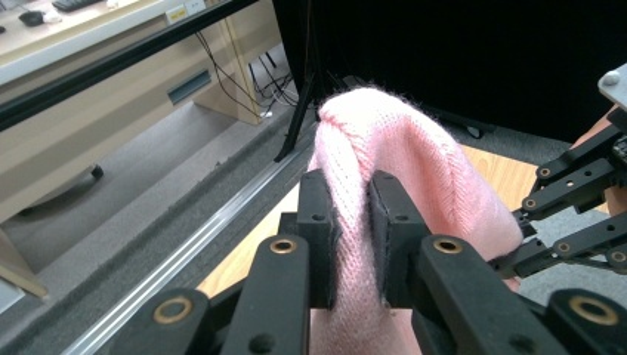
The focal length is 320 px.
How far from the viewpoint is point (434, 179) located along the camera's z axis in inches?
5.44

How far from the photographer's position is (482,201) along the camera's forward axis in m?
0.14

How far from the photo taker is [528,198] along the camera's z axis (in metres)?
0.20

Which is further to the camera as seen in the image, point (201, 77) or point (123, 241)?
point (201, 77)

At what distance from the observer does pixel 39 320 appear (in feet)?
3.62

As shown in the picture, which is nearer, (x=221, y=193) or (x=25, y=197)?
(x=25, y=197)

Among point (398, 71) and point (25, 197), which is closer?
point (25, 197)

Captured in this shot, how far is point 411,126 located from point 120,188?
1697mm

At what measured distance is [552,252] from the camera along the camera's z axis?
0.19 m

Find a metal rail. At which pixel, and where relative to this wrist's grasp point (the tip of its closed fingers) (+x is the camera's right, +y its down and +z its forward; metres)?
(184, 250), offset (-0.504, 0.270, 1.102)

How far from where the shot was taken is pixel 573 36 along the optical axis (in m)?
0.99

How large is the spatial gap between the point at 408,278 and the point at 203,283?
0.42 meters

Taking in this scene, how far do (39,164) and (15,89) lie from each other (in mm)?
251

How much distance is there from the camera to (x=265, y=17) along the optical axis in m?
1.55

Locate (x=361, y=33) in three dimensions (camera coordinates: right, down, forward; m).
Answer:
(0.214, -0.652, 1.446)

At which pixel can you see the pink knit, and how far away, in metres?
(392, 161), 0.128 metres

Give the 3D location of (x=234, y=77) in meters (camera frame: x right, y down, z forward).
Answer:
(-0.383, -0.479, 1.537)

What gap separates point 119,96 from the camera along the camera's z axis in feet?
3.76

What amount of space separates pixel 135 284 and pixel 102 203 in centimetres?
52.8
